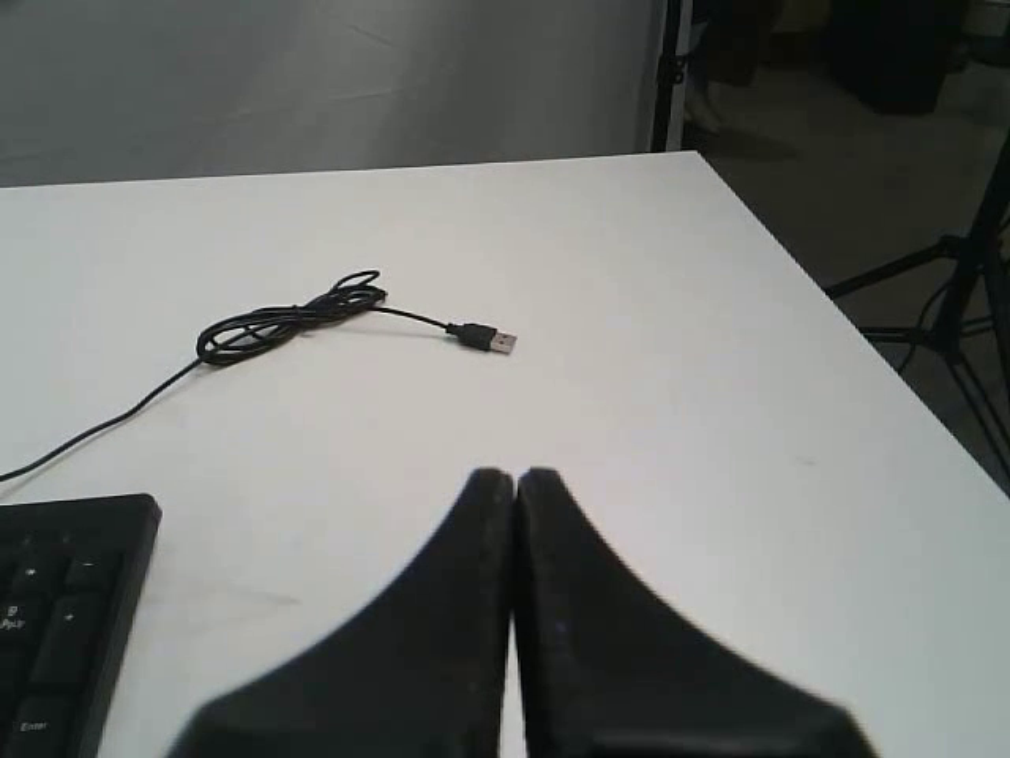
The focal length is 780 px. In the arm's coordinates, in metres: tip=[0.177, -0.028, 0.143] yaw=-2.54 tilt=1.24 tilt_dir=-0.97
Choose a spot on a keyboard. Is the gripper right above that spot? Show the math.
Keyboard: at (74, 556)
Spot straight below the gripper: below the image
Gap right in the image ~ -0.166 m
Gap up in the image ~ 0.114 m
Image right, in the arm's axes = (cos(yaw), sin(yaw)) = (cos(-2.54), sin(-2.54)) = (-0.824, -0.566)
Image up, in the arm's axes = (-sin(yaw), cos(yaw)) = (0.566, -0.824)
Move = gap right * image right + gap up * image up = -0.166 * (-0.824, -0.566) + 0.114 * (0.566, -0.824) = (0.201, 0.000) m
Target = tip + move = (0.177, -0.028) + (0.201, 0.000) = (0.378, -0.028) m
Distance to move = sqrt(0.201**2 + 0.000**2) = 0.201 m
Lined up (within 0.02 m)? 0.201 >= 0.02, so no
